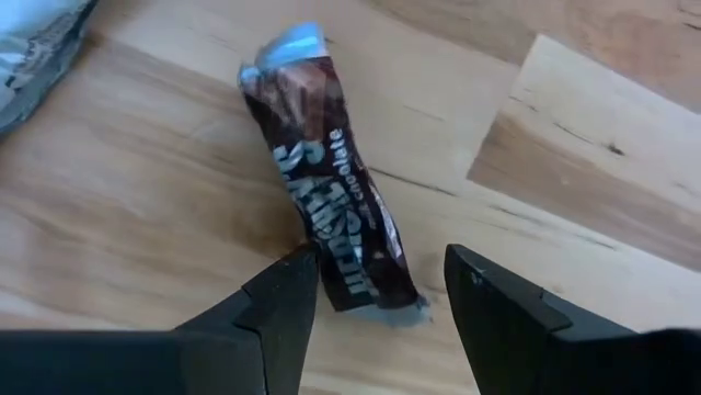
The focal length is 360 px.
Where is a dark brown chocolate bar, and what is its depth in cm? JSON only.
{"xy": [333, 224], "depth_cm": 8.9}
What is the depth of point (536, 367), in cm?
6.3
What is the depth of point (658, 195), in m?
0.114
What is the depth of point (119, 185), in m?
0.099
